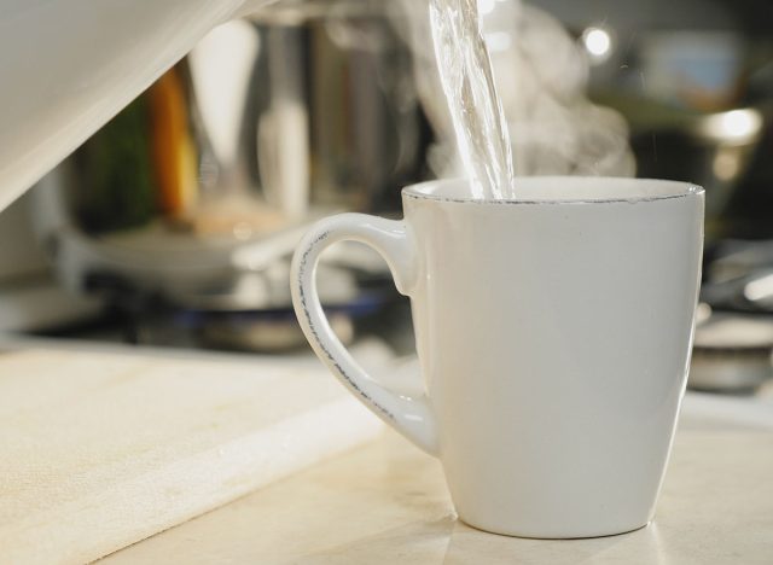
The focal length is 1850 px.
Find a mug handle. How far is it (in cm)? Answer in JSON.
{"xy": [321, 330], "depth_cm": 56.0}
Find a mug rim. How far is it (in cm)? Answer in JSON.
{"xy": [656, 187], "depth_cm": 56.9}
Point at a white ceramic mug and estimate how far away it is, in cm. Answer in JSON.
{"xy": [534, 344], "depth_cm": 52.7}
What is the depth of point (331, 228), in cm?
55.6
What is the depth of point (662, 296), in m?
0.530
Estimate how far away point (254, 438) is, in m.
0.606
